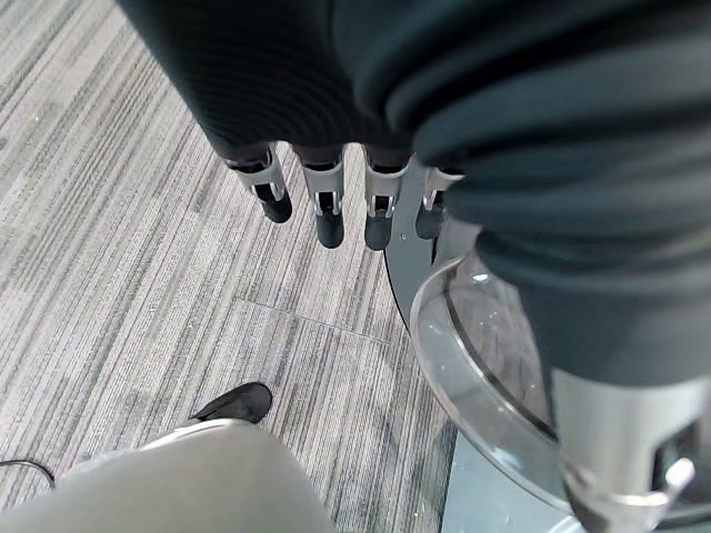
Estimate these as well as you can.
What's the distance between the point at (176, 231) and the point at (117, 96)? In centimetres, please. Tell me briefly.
Around 27.3 cm.
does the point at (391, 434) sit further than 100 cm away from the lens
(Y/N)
N
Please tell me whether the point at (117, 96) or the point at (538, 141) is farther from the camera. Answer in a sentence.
It would be the point at (117, 96).
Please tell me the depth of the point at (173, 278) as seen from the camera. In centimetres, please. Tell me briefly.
Around 58.4 cm.
